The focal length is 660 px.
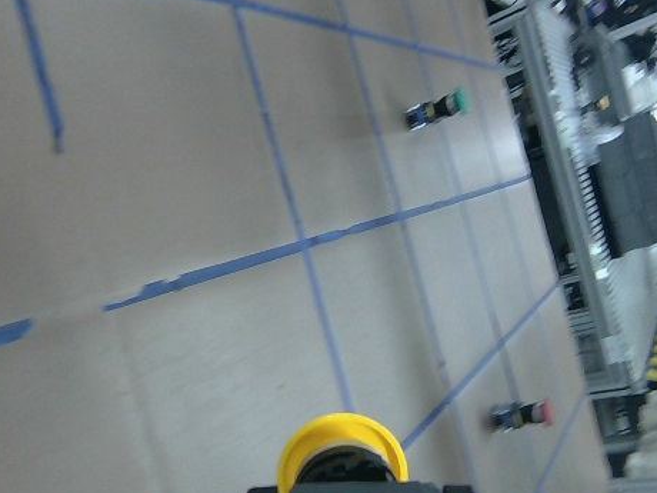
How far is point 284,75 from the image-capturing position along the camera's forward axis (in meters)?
0.697

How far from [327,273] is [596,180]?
179.9cm

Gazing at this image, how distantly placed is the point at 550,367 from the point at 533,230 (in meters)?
0.296

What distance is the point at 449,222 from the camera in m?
0.996

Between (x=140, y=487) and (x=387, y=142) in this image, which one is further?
(x=387, y=142)

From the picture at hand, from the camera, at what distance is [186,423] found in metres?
0.458

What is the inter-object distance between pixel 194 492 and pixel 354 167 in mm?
440

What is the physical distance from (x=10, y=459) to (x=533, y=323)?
1.046 metres

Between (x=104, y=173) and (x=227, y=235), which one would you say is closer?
(x=104, y=173)

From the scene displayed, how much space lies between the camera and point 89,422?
1.289 feet

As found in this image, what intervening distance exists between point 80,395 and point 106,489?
0.059 metres

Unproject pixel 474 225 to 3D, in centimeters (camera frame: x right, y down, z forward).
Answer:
(23.9, -3.4, 109.3)

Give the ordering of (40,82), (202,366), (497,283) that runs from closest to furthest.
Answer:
(40,82), (202,366), (497,283)

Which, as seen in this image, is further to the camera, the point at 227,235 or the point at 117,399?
the point at 227,235

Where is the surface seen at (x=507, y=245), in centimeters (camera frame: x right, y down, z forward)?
(32.4, -0.2, 121.3)

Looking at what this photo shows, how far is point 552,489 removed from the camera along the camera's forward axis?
1.087 m

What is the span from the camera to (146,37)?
530 mm

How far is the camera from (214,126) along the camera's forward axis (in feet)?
1.889

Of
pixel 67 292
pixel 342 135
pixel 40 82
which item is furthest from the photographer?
pixel 342 135

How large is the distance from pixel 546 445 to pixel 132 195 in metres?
0.912

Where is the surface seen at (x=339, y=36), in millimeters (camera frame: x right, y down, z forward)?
(13, -257, 832)

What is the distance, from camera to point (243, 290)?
54.9 cm

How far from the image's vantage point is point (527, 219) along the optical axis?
1.385 meters
